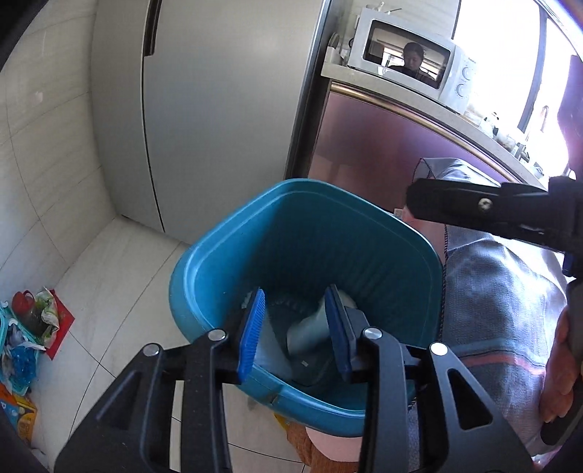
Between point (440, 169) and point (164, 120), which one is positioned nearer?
point (440, 169)

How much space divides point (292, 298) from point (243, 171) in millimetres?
416

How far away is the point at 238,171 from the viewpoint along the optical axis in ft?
1.957

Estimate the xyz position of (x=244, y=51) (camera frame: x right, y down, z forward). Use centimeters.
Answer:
(-11.1, -41.4, 36.8)

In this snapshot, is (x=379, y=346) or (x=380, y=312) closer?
(x=379, y=346)

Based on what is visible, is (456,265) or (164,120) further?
(164,120)

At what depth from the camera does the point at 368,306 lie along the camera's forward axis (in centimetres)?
26.1

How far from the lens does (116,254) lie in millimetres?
813

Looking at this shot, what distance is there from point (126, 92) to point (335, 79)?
2.203 feet

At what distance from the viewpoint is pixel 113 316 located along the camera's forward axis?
24.48 inches

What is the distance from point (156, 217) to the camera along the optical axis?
2.780 feet

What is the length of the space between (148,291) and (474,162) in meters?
1.208

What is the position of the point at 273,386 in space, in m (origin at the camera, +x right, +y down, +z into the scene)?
(-0.010, 0.071, 0.087)

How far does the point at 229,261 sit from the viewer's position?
0.191 m

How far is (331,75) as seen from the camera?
0.440m

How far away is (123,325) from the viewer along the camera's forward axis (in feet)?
2.012

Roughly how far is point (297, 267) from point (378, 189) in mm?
455

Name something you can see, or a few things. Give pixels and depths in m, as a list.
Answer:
- blue bin (302,262): 0.270 m
